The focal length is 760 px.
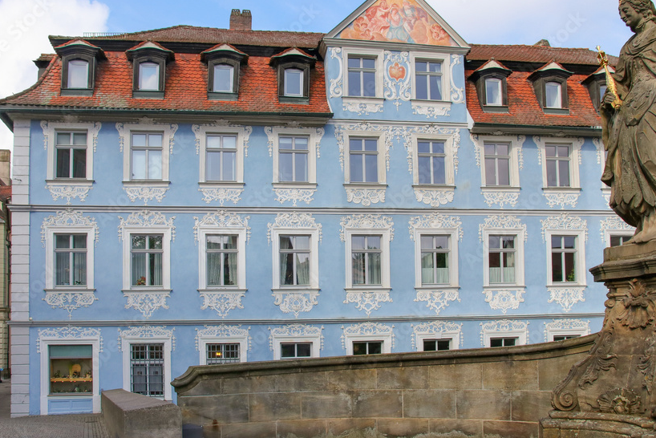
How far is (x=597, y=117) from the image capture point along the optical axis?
78.0ft

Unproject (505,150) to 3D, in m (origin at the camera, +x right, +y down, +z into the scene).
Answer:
(5.36, -2.07, 23.11)

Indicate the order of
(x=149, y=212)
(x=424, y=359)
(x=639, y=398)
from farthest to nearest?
(x=149, y=212) > (x=424, y=359) > (x=639, y=398)

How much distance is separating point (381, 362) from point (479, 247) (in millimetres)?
12687

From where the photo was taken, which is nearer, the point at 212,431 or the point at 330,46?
the point at 212,431

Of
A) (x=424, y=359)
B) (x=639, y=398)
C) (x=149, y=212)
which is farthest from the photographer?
(x=149, y=212)

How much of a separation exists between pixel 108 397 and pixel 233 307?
8.52 meters

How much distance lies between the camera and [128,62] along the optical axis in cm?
2233

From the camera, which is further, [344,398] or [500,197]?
[500,197]

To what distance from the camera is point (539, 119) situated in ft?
76.3

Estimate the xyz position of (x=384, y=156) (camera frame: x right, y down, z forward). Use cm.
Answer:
(164, -180, 2215)

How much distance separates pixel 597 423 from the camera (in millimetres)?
6995

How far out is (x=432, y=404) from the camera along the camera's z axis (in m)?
10.2

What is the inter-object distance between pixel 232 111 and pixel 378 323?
23.6ft

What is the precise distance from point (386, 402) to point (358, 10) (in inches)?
579

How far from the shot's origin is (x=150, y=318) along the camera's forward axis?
20.7 metres

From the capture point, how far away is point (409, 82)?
74.1 ft

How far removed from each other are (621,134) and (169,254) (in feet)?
50.2

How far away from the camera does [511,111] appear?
2349 cm

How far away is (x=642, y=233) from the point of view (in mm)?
7373

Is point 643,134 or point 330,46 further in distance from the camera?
point 330,46

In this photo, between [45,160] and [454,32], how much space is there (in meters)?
12.5

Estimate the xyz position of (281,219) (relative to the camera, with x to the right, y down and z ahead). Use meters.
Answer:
(-1.32, 0.01, 21.55)
